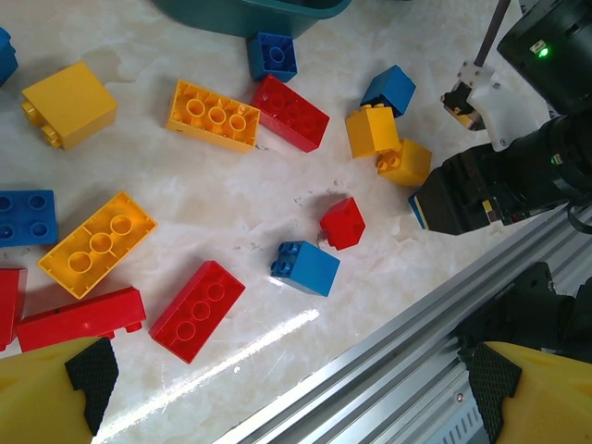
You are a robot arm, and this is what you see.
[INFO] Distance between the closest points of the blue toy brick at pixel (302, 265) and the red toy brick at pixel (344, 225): 0.013 meters
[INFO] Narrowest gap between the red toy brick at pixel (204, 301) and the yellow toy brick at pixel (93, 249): 0.041 meters
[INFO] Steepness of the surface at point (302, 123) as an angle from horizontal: 5°
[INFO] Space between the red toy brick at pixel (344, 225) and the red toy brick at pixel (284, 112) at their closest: 0.049 meters
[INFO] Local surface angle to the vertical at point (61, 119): 89°
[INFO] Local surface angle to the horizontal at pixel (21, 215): 4°
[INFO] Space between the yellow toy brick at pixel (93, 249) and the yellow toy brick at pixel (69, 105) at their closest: 0.039 meters
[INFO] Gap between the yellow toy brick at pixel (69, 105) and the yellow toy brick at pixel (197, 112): 0.032 meters
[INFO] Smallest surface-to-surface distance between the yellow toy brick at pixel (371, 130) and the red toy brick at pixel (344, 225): 0.043 meters
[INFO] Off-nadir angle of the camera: 30°
